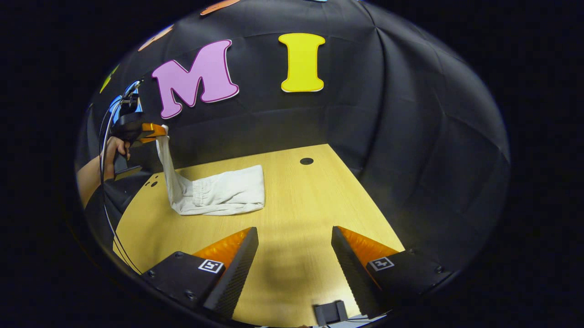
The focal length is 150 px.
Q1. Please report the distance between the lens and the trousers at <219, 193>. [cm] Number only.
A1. 42.4

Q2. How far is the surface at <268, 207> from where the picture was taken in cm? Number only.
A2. 41.0

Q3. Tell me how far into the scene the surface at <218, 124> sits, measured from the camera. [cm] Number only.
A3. 52.5

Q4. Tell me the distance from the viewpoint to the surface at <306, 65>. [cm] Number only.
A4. 40.9

